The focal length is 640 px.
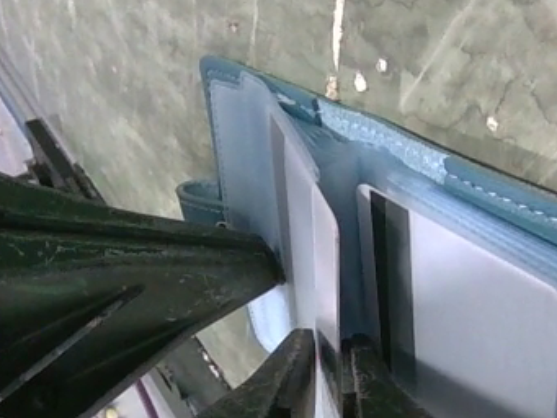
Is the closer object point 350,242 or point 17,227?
point 350,242

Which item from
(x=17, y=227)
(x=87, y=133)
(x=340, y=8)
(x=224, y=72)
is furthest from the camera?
(x=87, y=133)

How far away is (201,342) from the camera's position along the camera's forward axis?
318 mm

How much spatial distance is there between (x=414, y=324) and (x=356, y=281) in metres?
0.017

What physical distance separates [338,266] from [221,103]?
74mm

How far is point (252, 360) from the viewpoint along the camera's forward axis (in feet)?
0.852

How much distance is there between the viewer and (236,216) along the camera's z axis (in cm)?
19.6

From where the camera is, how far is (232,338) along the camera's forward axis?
0.272 m

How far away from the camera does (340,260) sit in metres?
0.136

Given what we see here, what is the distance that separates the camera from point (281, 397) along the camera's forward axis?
0.098m

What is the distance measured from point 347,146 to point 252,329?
0.124 meters

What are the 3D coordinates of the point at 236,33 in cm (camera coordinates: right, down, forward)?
(-1.0, -4.5, 17.4)

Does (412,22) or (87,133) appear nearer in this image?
(412,22)

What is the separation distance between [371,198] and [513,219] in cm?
3.4

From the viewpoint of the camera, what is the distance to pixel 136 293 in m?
0.171

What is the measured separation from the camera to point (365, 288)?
0.139 m

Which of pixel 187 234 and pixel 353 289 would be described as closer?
pixel 353 289

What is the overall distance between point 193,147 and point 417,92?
0.412 ft

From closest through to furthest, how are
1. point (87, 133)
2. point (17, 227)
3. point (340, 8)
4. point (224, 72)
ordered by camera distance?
point (340, 8)
point (17, 227)
point (224, 72)
point (87, 133)

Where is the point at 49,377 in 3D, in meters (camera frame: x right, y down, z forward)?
(-0.063, 0.047, 0.181)

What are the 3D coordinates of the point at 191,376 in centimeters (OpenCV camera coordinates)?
(-4.6, 9.1, 34.9)

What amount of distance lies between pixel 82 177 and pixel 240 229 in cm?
25.2

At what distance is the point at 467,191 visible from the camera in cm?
10.9
